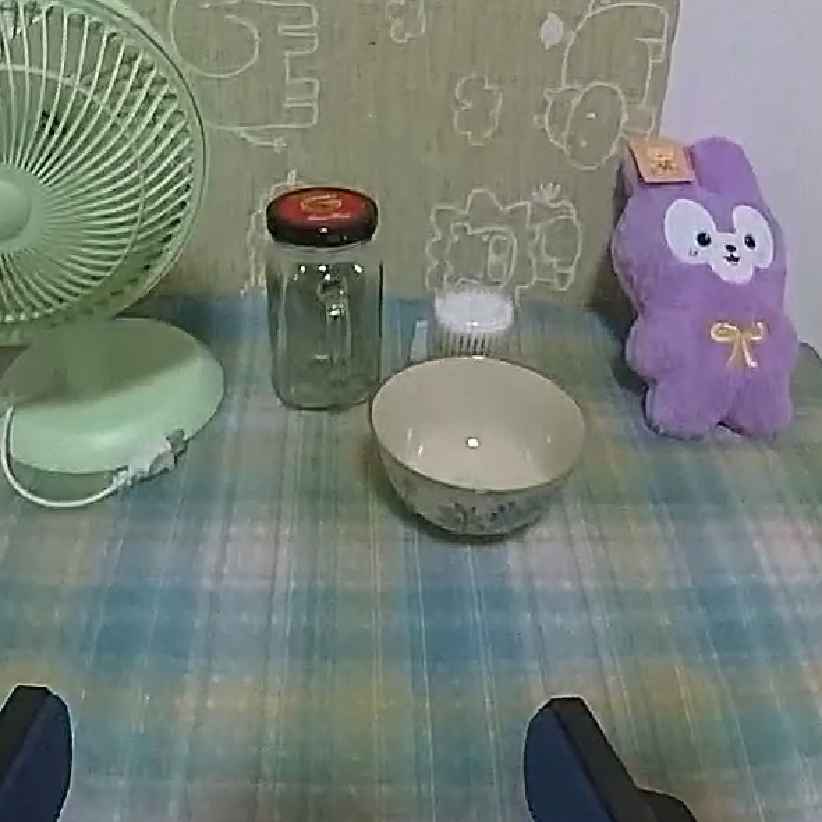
> Is the green desk fan at 7,151's center x pixel coordinate greater than the purple plush toy at 697,251's?
No.
> To tow the green desk fan at 7,151 toward the nearer side edge of the picture, do you pull it left?
Yes.
> If the left and right halves of the photo were swapped, would the purple plush toy at 697,251 end up in the left half?
Yes.
